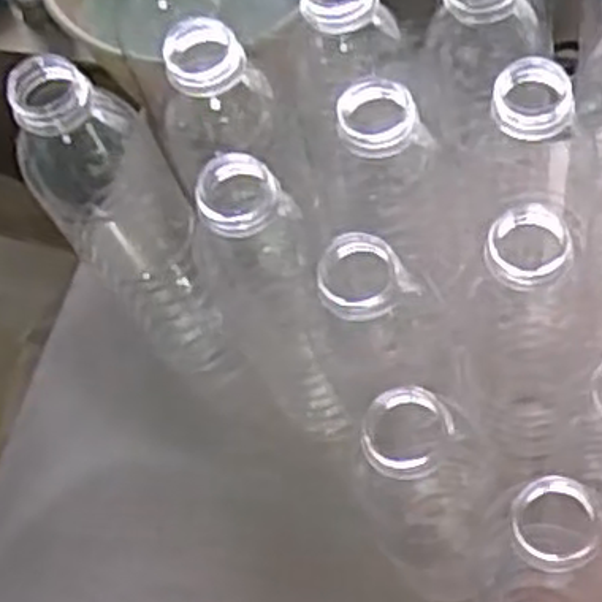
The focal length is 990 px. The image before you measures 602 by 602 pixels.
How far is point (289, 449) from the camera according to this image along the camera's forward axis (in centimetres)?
57.9

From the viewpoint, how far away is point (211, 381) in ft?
2.031

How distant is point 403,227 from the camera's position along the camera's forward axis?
52.5cm

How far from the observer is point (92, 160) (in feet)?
1.573

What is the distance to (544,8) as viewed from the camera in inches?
20.64

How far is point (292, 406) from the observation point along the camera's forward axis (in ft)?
1.869

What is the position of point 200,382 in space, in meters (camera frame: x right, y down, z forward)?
(-0.059, 0.051, 0.619)

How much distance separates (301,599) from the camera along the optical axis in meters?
0.529

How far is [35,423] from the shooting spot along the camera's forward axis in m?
0.609

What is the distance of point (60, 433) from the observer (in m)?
0.606
